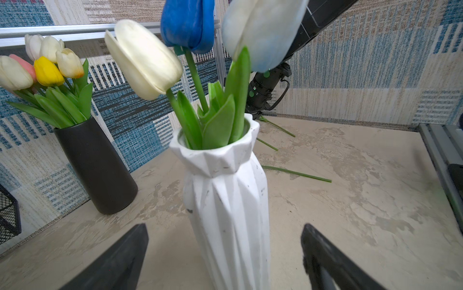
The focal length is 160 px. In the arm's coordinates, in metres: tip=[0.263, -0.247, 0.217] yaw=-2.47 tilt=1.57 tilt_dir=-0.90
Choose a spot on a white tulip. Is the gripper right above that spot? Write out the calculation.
White tulip: pixel (150, 64)
Where the gripper would land: below the picture
Offset right in the picture ≈ -0.024 m
Offset up in the picture ≈ 0.040 m
Picture right, in the arm's axes = (cos(yaw), sin(yaw)) = (cos(-2.47), sin(-2.47)) = (-0.783, -0.622)
Picture up, in the arm's axes = (-sin(yaw), cos(yaw)) = (0.622, -0.783)
Move = offset right · picture right + offset up · picture up = -0.024 · (-0.783, -0.622) + 0.040 · (0.622, -0.783) = (0.044, -0.016) m
Goal = tip + move = (0.263, -0.247) + (0.044, -0.016) = (0.307, -0.263) m
Length of the move = √(0.044² + (-0.016)²) = 0.047 m
Lined up (within 0.02 m)? 0.047 ≥ 0.02, so no
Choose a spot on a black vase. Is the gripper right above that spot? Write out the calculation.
Black vase: pixel (110, 185)
Where the gripper would land: below the picture
Offset right in the picture ≈ -0.285 m
Offset up in the picture ≈ 0.234 m
Picture right, in the arm's axes = (cos(yaw), sin(yaw)) = (cos(-2.47), sin(-2.47)) = (-0.783, -0.622)
Picture up, in the arm's axes = (-sin(yaw), cos(yaw)) = (0.622, -0.783)
Move = offset right · picture right + offset up · picture up = -0.285 · (-0.783, -0.622) + 0.234 · (0.622, -0.783) = (0.369, -0.006) m
Goal = tip + move = (0.263, -0.247) + (0.369, -0.006) = (0.632, -0.253) m
Length of the move = √(0.369² + (-0.006)²) = 0.369 m
Lined up (within 0.02 m)? 0.369 ≥ 0.02, so no
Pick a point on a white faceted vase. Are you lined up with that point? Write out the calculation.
White faceted vase: pixel (225, 197)
Where the gripper would land: below the picture
Offset right in the picture ≈ 0.003 m
Offset up in the picture ≈ 0.027 m
Picture right, in the arm's axes = (cos(yaw), sin(yaw)) = (cos(-2.47), sin(-2.47)) = (-0.783, -0.622)
Picture up, in the arm's axes = (-sin(yaw), cos(yaw)) = (0.622, -0.783)
Move = offset right · picture right + offset up · picture up = 0.003 · (-0.783, -0.622) + 0.027 · (0.622, -0.783) = (0.014, -0.023) m
Goal = tip + move = (0.263, -0.247) + (0.014, -0.023) = (0.277, -0.270) m
Length of the move = √(0.014² + (-0.023)²) = 0.027 m
Lined up (within 0.02 m)? 0.027 ≥ 0.02, so no
